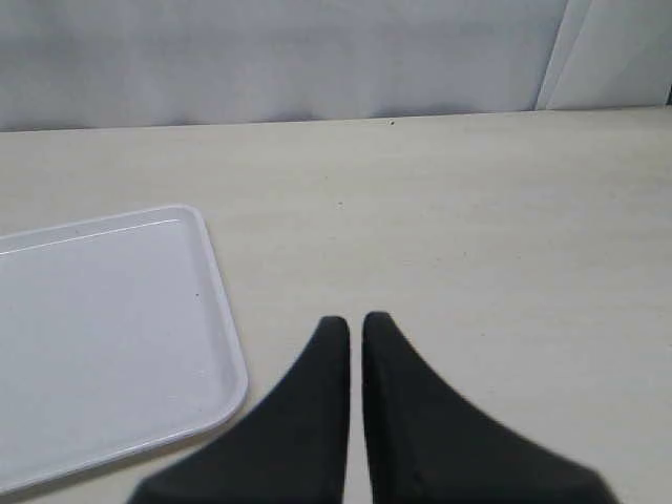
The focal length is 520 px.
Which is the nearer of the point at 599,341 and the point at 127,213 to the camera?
the point at 599,341

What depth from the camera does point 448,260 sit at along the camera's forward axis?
451mm

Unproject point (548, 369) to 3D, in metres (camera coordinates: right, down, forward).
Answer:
(0.145, 0.094, 0.355)

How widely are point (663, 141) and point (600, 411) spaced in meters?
0.458

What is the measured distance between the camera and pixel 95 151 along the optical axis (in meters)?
0.635

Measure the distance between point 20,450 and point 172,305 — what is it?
0.140 m

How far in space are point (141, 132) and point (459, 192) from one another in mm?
419

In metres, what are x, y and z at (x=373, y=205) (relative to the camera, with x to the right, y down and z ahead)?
(0.039, -0.026, 0.529)

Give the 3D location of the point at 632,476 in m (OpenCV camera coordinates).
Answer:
(0.167, 0.137, 0.292)

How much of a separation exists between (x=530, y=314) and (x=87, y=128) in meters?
0.610

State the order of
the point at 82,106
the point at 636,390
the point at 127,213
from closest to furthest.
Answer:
the point at 636,390
the point at 127,213
the point at 82,106

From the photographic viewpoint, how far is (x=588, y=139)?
65.4 centimetres

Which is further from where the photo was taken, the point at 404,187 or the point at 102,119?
the point at 102,119

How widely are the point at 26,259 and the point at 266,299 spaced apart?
0.226 meters

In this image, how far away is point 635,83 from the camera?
702 millimetres

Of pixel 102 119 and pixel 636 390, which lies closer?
pixel 636 390

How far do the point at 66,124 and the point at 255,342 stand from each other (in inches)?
19.94

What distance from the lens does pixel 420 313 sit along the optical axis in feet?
1.305

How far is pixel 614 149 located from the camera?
0.628 meters

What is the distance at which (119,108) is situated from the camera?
0.707m

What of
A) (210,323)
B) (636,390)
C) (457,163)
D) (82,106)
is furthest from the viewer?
(82,106)

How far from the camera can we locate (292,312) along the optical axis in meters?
0.401

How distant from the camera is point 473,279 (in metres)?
0.431
